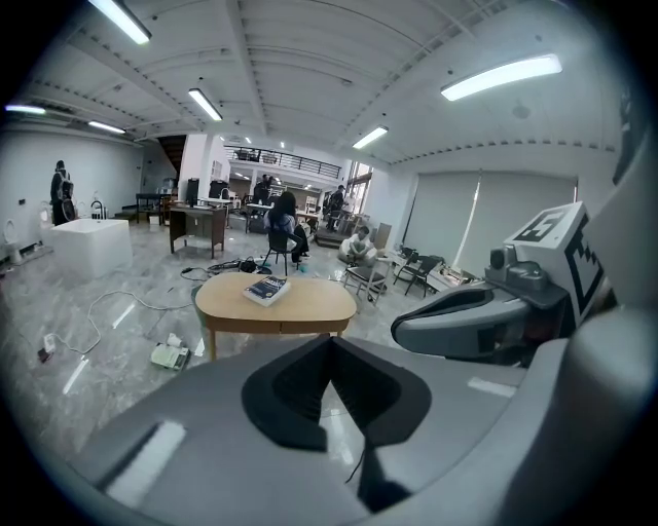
Tell me: the drawer at column 306, row 328 or the surface at column 191, row 192, which is nearer the camera?
=> The drawer at column 306, row 328 is in front.
In terms of distance from the camera, by what margin does the surface at column 333, row 243 exceed the surface at column 470, row 258?
=> It's 2.14 m farther away.
How far do you reckon the surface at column 210, row 218 is from the drawer at column 306, row 328?
=> Close to 2.34 m.
I want the depth gap: how far behind the surface at column 192, row 283 is the surface at column 375, row 193?
=> Around 3.68 m deeper.
Estimate the camera's range to the surface at column 210, row 218.
=> Roughly 2.04 m from the viewpoint.
Tell me the distance from the viewpoint to the surface at column 289, row 217.
=> Depth: 1.84 m.
how far between the surface at column 375, row 193 and the surface at column 191, row 192
=> Around 5.86 m, point to point.
How distant is the surface at column 192, row 283 from the surface at column 470, row 258?
=> It comes to 4.34 m.
